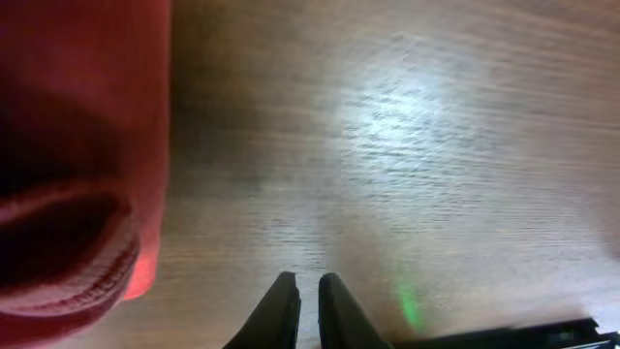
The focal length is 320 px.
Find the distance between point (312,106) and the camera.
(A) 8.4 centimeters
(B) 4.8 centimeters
(A) 8.4 centimeters
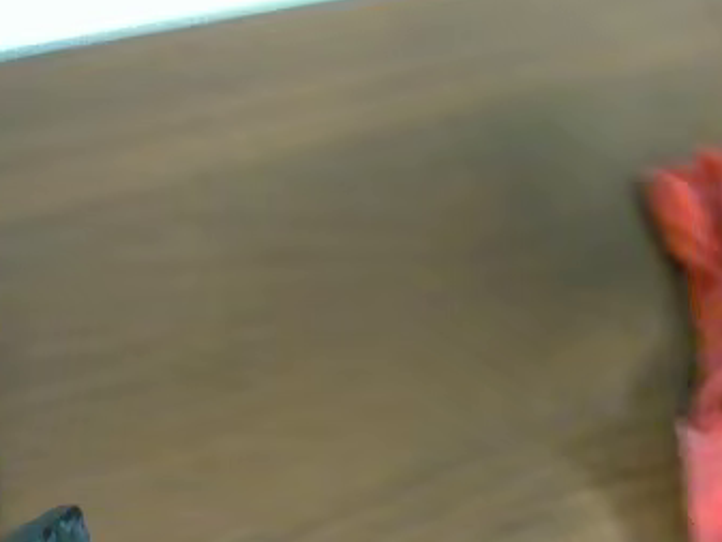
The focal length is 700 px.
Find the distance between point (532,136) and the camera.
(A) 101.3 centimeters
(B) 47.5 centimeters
(B) 47.5 centimeters
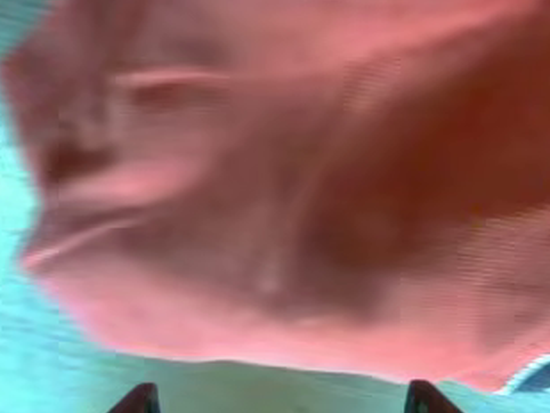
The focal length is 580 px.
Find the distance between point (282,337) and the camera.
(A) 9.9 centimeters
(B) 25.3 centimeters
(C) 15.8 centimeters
(C) 15.8 centimeters
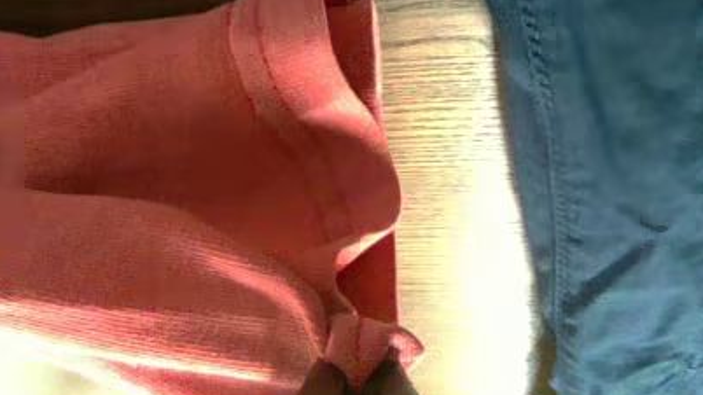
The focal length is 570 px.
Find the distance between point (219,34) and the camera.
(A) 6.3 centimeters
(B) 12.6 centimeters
(B) 12.6 centimeters
